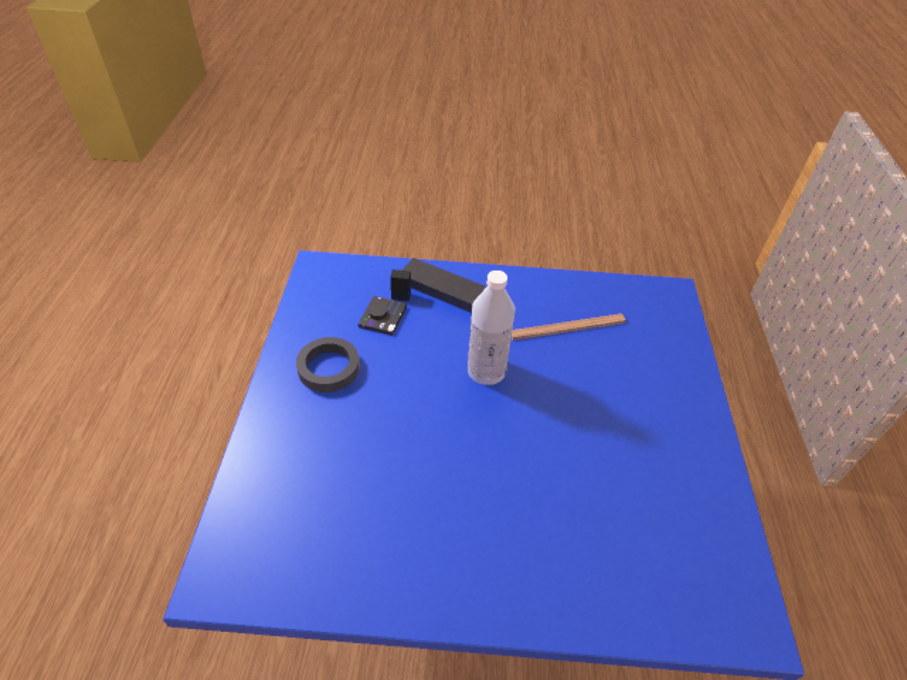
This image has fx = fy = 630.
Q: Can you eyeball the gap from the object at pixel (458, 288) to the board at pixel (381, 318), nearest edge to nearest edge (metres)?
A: 0.05
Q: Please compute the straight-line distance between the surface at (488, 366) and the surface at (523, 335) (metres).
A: 0.14
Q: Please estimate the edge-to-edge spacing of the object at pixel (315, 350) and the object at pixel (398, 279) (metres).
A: 0.15
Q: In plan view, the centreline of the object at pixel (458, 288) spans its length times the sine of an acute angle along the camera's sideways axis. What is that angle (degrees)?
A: 63
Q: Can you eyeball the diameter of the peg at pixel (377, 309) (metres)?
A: 0.03
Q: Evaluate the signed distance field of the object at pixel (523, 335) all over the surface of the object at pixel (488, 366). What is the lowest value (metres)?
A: 0.05
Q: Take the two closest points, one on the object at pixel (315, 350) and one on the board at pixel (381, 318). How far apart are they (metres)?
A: 0.06
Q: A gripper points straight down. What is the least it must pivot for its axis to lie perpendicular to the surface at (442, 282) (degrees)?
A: 1
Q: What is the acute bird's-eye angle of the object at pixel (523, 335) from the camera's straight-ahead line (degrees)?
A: 74
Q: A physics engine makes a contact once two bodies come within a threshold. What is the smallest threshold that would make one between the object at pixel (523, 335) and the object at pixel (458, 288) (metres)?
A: 0.08
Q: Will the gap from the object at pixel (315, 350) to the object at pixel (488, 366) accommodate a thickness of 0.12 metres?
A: Yes.
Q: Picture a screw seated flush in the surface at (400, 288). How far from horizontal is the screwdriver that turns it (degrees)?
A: 0
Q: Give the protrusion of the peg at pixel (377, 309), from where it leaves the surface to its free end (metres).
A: 0.01
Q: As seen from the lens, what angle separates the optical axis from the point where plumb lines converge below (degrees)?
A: 43
